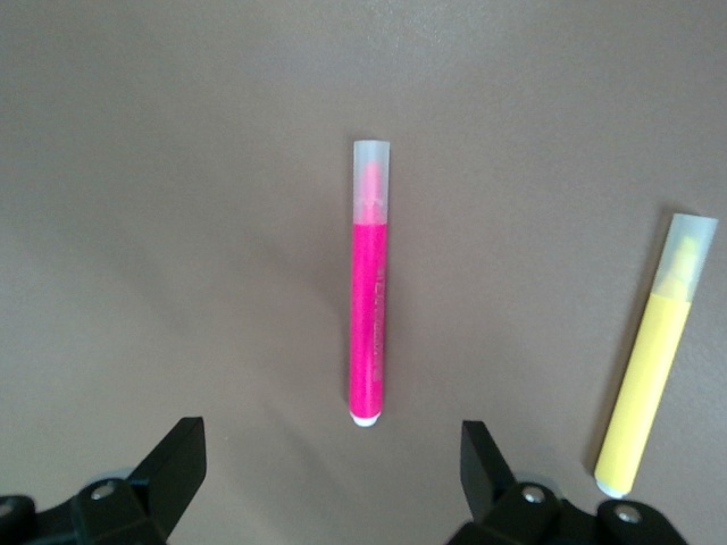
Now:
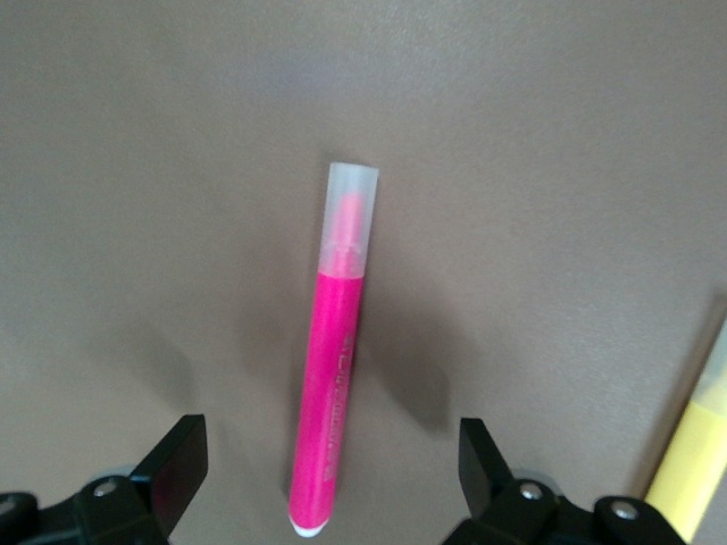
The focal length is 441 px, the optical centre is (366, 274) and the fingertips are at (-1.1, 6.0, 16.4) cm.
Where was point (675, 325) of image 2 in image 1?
[632, 234]
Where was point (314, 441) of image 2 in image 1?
[363, 348]
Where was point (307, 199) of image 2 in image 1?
[339, 171]
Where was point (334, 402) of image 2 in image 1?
[375, 319]
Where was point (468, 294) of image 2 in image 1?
[468, 229]
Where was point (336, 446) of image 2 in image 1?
[380, 354]
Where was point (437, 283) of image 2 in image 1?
[443, 222]
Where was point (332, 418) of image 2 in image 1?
[374, 331]
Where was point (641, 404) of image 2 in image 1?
[613, 301]
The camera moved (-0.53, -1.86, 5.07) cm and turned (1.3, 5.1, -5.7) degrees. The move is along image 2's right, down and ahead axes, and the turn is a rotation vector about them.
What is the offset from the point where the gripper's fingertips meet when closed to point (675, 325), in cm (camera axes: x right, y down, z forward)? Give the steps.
Match in image 1: (632, 234)
Lens distortion: small
Corrected for the turn = (632, 234) rotated by (-1.3, -5.1, 5.7) degrees = (583, 269)
Shift in x = 583 − 675 = -92 px
Pixels from centre = 583 − 366 = 217 px
Depth = (focal length × move right − pixels from centre × move ahead) / shift = (441 × (-0.53) − 217 × 5.07) / (-92) = (-233.73 − 1100.19) / (-92) = -1333.92 / (-92) = 14.5 cm
Right of the camera = (x − centre x) × depth / focal length = (675 − 366) × 14.5 / 441 = 10.2 cm
Down from the camera = (y − centre y) × depth / focal length = (325 − 274) × 14.5 / 441 = 1.7 cm
From the fingertips = (right, down, depth) − fingertips = (10.2, 1.7, 14.5) − (-1.1, 6.0, 16.4) = (11.3, -4.3, -1.9) cm
Between the fingers? no
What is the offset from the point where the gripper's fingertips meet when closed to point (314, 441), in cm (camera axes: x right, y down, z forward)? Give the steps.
Match in image 1: (363, 348)
Lens distortion: small
Corrected for the turn = (363, 348) rotated by (-1.3, -5.1, 5.7) degrees = (316, 356)
Shift in y = 356 − 441 = -85 px
Pixels from centre = 356 − 274 = 82 px
Depth = (focal length × move down − pixels from centre × move ahead) / shift = (441 × (-1.86) − 82 × 5.07) / (-85) = (-820.26 − 415.74) / (-85) = -1236 / (-85) = 14.5 cm
Right of the camera = (x − centre x) × depth / focal length = (314 − 366) × 14.5 / 441 = -1.7 cm
Down from the camera = (y − centre y) × depth / focal length = (441 − 274) × 14.5 / 441 = 5.5 cm
From the fingertips = (right, down, depth) − fingertips = (-1.7, 5.5, 14.5) − (-1.1, 6.0, 16.4) = (-0.6, -0.5, -1.9) cm
Between the fingers? yes
